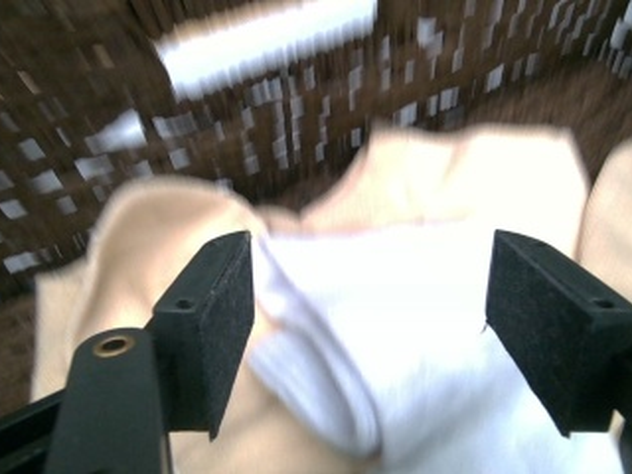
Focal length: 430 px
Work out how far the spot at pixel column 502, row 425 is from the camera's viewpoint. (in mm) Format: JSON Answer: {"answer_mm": 129}
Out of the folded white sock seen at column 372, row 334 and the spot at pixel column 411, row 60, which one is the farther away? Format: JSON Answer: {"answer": "spot at pixel column 411, row 60"}
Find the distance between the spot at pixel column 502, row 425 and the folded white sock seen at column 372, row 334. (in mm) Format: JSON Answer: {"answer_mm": 52}
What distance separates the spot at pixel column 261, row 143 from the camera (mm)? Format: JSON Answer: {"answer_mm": 171}
